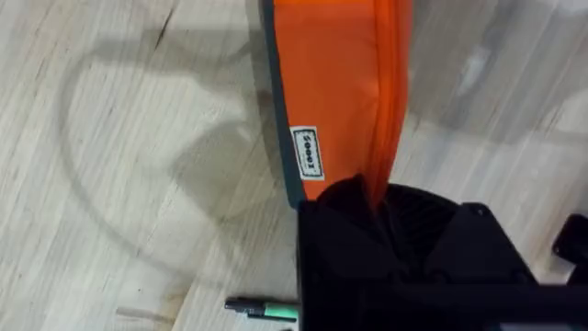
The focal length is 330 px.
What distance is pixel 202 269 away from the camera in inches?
10.68

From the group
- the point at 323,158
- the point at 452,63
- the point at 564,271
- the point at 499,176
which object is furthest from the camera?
the point at 564,271

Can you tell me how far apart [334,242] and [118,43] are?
210 mm

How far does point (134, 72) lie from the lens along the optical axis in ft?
0.794

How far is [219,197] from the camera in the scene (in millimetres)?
266

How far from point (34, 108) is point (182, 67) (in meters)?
0.105

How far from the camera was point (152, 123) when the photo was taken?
0.817 feet

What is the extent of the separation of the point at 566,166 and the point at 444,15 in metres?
0.197

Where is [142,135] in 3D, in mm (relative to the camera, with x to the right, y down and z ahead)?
(-110, -25, 249)

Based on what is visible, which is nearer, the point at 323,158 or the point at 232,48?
the point at 323,158

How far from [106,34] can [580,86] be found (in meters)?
0.416

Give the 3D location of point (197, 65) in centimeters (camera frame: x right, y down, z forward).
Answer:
(-7.0, -7.7, 25.0)

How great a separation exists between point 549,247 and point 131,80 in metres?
0.416

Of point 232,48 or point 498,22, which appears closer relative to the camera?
point 232,48

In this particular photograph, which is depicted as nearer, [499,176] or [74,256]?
[74,256]

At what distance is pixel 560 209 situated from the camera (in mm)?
336

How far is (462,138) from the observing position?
0.302m

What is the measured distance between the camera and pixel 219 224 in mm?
269

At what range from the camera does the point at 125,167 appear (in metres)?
0.249

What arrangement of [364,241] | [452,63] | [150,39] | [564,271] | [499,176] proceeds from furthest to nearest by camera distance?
1. [564,271]
2. [499,176]
3. [452,63]
4. [150,39]
5. [364,241]

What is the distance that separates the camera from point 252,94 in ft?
0.854

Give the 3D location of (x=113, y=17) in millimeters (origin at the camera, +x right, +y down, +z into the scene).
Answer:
(-125, -107, 234)

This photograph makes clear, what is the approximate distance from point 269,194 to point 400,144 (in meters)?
0.122
